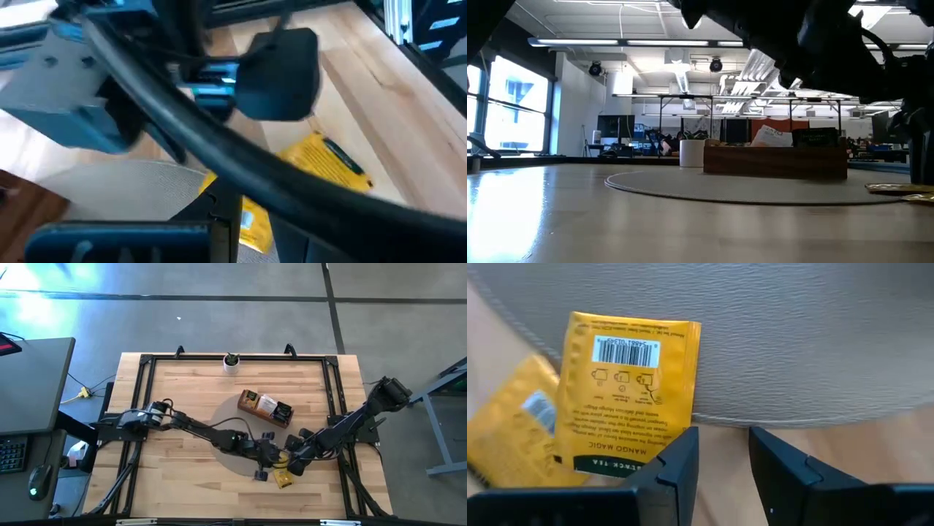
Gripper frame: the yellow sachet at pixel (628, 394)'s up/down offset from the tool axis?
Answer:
Up: 1.9 cm.
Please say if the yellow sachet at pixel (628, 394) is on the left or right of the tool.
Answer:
Left.
